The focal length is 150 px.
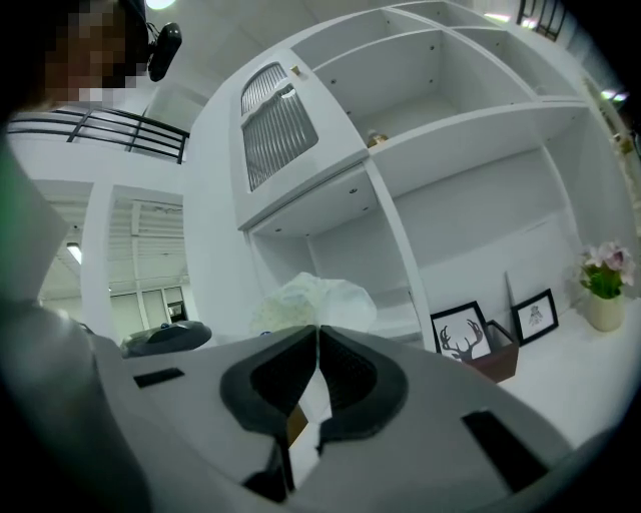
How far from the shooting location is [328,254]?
492 millimetres

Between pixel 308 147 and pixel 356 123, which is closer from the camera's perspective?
pixel 308 147

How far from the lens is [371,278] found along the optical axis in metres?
0.432

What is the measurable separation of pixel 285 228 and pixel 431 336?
34.6 cm

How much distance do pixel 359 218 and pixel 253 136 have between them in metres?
0.365

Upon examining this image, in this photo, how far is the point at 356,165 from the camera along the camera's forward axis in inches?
8.30

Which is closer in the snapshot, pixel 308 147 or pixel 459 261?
pixel 308 147

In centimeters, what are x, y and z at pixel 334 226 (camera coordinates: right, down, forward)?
(4.0, -8.6, 47.0)

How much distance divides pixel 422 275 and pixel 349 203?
0.937 ft

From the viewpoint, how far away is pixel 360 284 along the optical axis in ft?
1.471

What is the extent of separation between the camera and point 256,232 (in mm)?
316

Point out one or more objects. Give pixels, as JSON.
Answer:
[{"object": "pack", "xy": [315, 301]}]

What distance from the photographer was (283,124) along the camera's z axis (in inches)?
10.19

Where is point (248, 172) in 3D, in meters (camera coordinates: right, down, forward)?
(-0.166, -0.187, 0.304)

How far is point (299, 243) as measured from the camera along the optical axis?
1.529ft

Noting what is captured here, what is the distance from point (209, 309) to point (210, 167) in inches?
42.66

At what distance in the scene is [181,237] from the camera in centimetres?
231.0

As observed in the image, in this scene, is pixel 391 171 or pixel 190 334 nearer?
pixel 391 171
